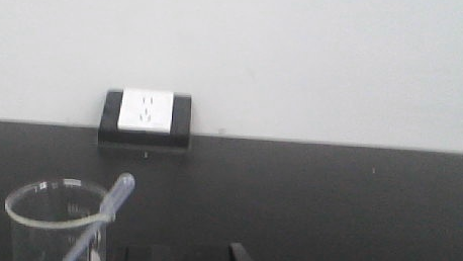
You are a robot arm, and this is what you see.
Measure the width of the wall socket from the image.
(a) 0.137 m
(b) 0.055 m
(c) 0.087 m
=> (c) 0.087 m
